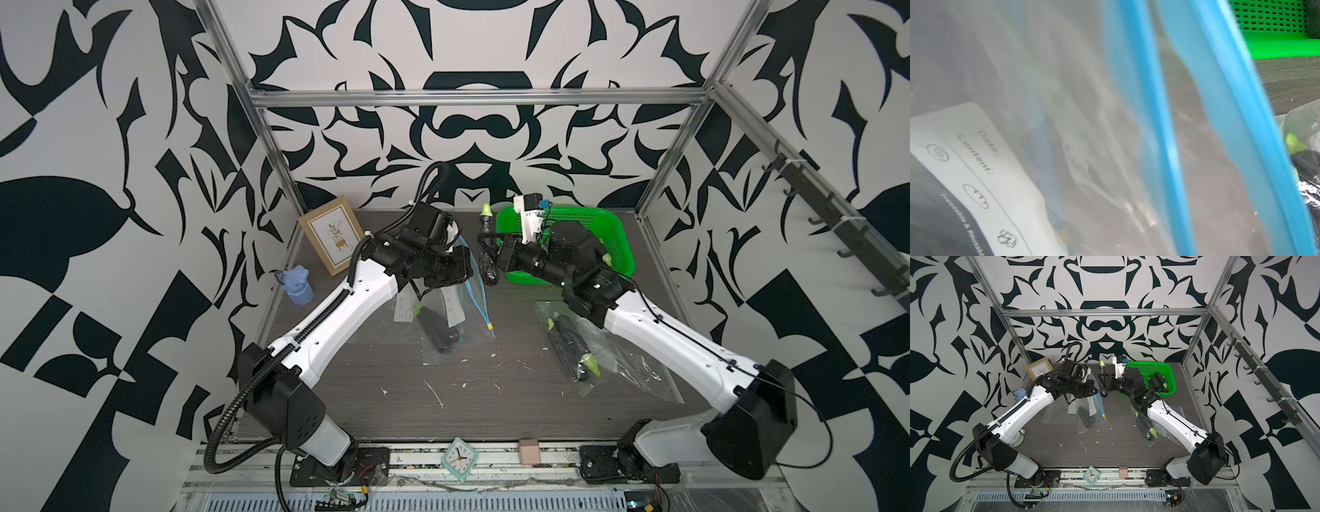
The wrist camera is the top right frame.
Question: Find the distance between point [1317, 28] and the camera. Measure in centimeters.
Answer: 36.9 cm

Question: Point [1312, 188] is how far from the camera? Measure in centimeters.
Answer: 30.7 cm

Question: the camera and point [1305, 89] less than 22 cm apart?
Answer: no

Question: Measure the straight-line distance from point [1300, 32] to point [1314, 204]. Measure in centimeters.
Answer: 21.4 cm

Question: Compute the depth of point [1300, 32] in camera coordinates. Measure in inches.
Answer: 15.3 in

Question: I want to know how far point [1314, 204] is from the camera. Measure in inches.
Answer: 12.2 in

